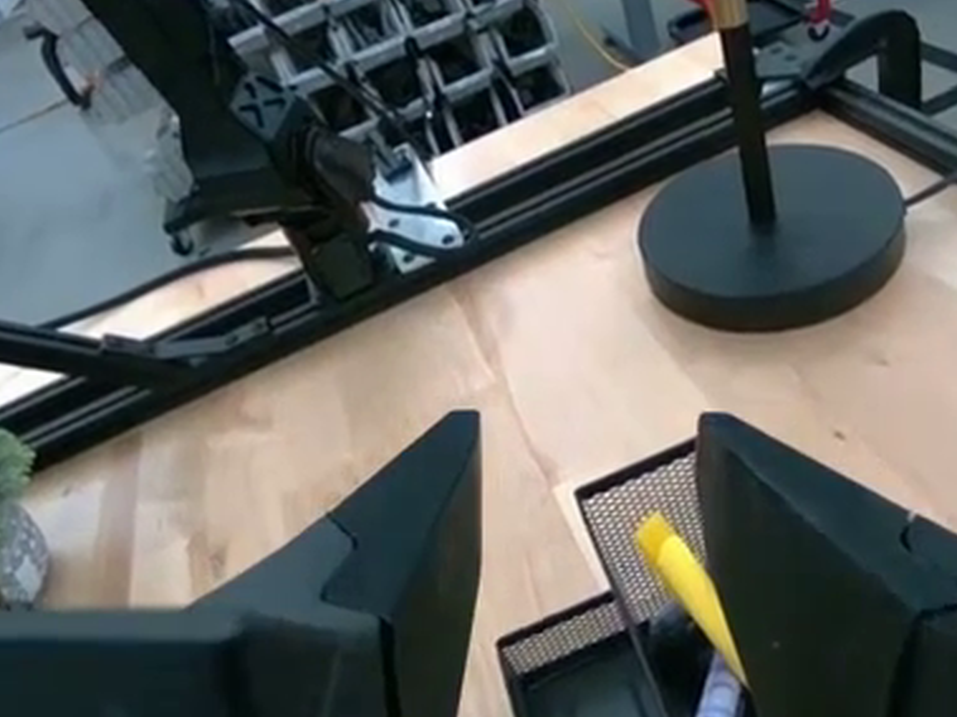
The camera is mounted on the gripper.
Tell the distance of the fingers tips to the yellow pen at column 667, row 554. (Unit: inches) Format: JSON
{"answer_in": 5.6}
